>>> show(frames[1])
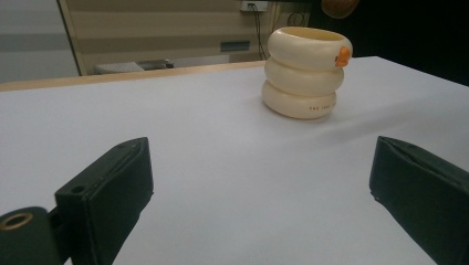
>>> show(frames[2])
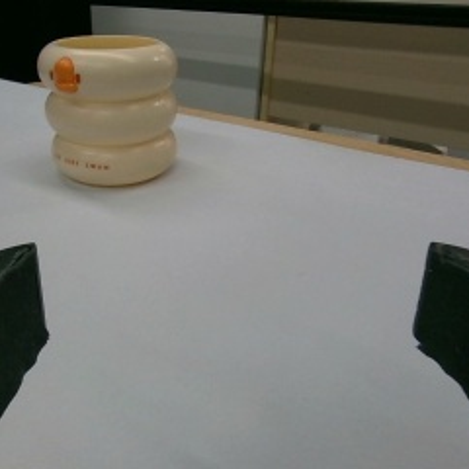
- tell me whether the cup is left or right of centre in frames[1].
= right
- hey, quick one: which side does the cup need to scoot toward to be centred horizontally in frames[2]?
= right
